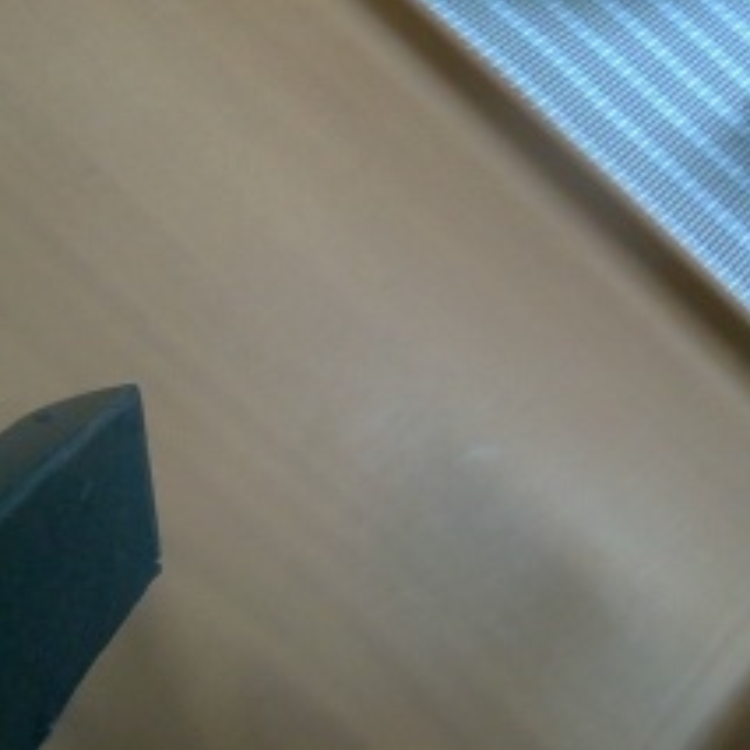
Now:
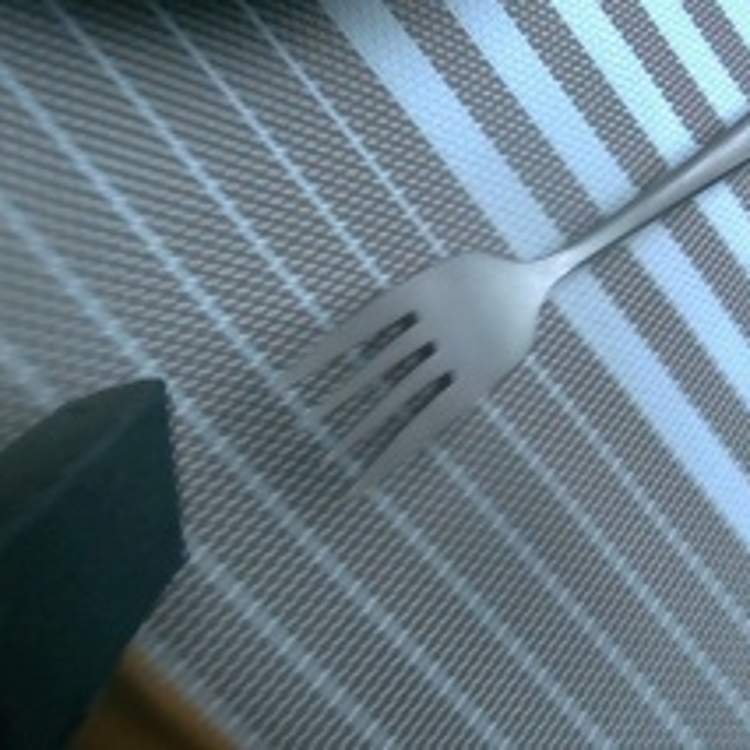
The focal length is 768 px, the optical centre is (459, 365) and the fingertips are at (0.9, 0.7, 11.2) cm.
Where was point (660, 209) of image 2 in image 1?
out of view
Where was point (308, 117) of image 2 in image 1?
[709, 14]
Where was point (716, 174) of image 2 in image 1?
out of view
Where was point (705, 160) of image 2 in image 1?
out of view
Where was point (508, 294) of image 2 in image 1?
out of view
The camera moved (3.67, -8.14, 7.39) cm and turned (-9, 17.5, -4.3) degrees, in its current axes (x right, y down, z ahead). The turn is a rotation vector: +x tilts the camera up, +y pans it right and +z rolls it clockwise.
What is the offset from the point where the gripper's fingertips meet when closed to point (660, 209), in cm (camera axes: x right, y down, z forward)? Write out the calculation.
Same point in image 1: out of view, so can't triangulate
Depth by eye ≈ 15.2 cm
Right of the camera = (x - centre x) * depth / focal length = (660 - 459) * 15.2 / 768 = 4.0 cm
Down from the camera = (y - centre y) * depth / focal length = (209 - 365) * 15.2 / 768 = -3.1 cm
From the fingertips = (right, down, depth) - fingertips = (4.0, -3.1, 15.2) - (0.9, 0.7, 11.2) = (3.1, -3.8, 4.0) cm
Would the fingertips close on that exact spot? no
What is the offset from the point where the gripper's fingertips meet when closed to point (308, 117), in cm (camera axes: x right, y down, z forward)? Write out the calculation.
Same point in image 1: (709, 14)
Lens distortion: small
Corrected for the turn = (709, 14) rotated by (9, -17.5, 4.3) degrees = (507, -107)
Parallax in y = -107 - 117 = -224 px
Pixels from centre = -107 - 365 = -472 px
Depth = (focal length * move down - pixels from centre * move ahead) / parallax = (768 * (-8.14) - (-472) * 7.39) / (-224) = (-6251.52 - (-3488.08)) / (-224) = -2763.44 / (-224) = 12.3 cm
Right of the camera = (x - centre x) * depth / focal length = (308 - 459) * 12.3 / 768 = -2.4 cm
Down from the camera = (y - centre y) * depth / focal length = (117 - 365) * 12.3 / 768 = -4.0 cm
From the fingertips = (right, down, depth) - fingertips = (-2.4, -4.0, 12.3) - (0.9, 0.7, 11.2) = (-3.3, -4.7, 1.1) cm
Would the fingertips close on that exact spot? no
